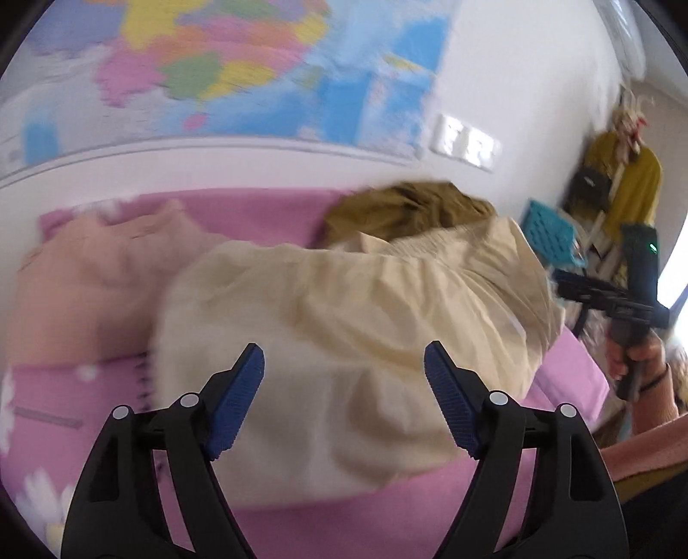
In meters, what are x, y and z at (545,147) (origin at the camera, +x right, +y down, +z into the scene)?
(0.699, -0.456, 0.632)

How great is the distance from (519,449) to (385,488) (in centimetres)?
19.0

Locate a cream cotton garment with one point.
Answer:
(344, 344)

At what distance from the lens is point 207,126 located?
12.14 inches

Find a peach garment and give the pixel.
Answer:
[85,293]

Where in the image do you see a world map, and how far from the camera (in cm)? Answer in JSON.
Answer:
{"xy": [240, 73], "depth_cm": 27.9}

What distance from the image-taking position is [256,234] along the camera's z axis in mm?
431

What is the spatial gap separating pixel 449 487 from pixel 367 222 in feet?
1.364

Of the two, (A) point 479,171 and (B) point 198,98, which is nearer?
(B) point 198,98

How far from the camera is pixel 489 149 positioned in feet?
1.803

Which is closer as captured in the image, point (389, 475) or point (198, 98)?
point (389, 475)

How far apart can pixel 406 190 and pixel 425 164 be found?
0.095 metres

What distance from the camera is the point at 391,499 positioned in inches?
6.54

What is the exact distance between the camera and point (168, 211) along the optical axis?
1.018 feet

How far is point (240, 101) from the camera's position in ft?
1.009

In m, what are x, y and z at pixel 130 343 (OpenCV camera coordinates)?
(-0.202, 0.061, 0.187)

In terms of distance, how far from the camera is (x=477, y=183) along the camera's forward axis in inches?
24.09

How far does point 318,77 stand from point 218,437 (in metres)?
0.446

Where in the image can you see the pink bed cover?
(387, 529)

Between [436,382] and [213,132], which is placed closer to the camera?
[436,382]

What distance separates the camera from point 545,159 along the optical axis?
67.3cm
